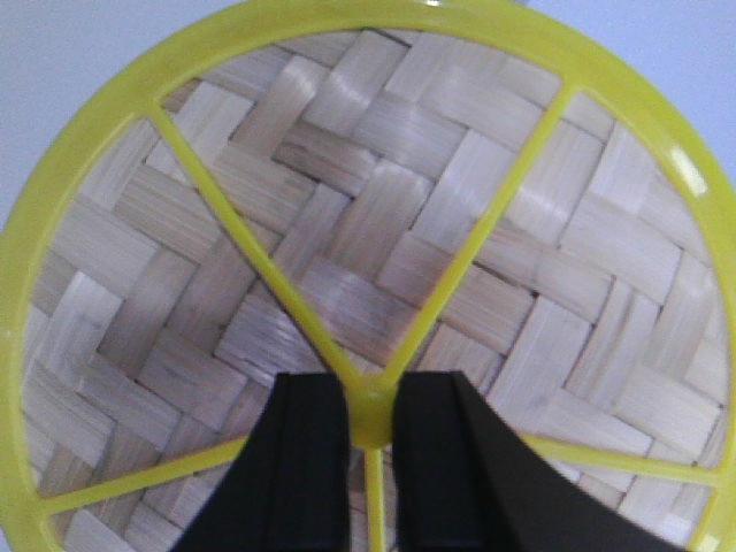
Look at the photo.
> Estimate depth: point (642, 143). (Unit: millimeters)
roughly 142 millimeters
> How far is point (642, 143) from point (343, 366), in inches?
roughly 3.6 inches
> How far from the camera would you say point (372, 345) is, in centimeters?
roughly 12.7 centimeters
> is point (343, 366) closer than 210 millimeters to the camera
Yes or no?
yes
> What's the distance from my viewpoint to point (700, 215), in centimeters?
roughly 14.0 centimeters
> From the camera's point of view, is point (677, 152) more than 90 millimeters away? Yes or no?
yes
